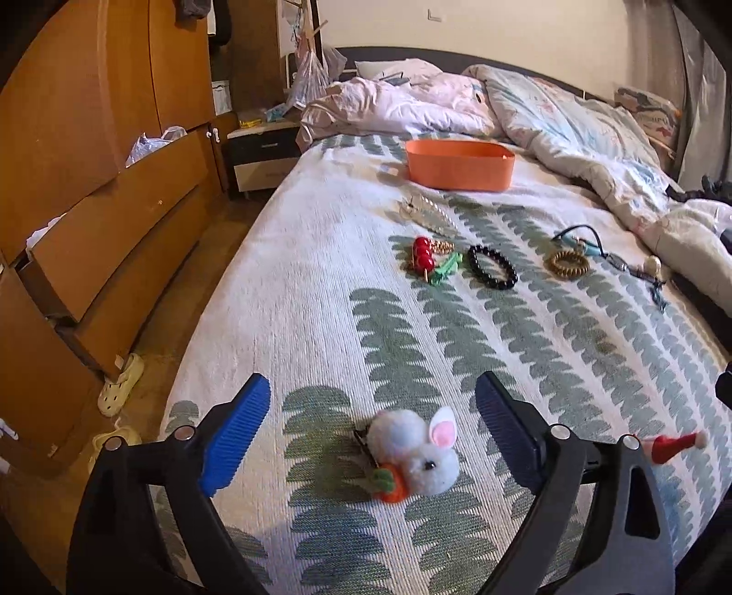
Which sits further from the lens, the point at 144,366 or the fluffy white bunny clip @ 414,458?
the point at 144,366

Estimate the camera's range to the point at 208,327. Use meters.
0.253 m

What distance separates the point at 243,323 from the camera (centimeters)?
24.3 cm

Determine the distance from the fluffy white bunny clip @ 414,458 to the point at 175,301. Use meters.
1.045 m

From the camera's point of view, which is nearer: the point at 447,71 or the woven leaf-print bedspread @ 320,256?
the woven leaf-print bedspread @ 320,256

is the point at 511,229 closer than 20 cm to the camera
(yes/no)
no

